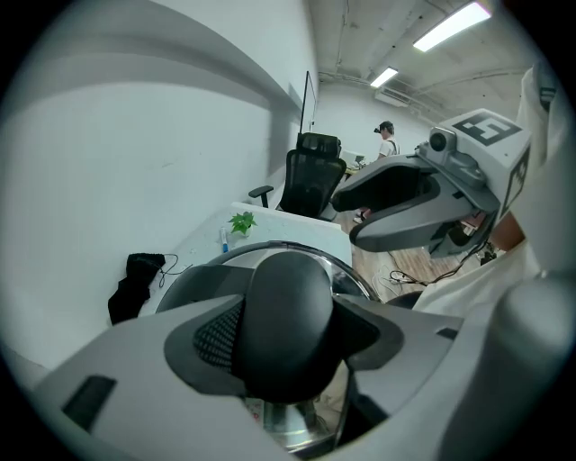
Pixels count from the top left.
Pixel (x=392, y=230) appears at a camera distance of 3.0 inches.
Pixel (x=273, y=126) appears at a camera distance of 46.8 inches.
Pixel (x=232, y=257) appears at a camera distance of 6.1 inches.
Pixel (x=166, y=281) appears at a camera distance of 12.9 inches.
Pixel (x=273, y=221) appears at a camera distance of 24.7 inches.
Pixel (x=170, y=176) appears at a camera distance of 15.1 inches.
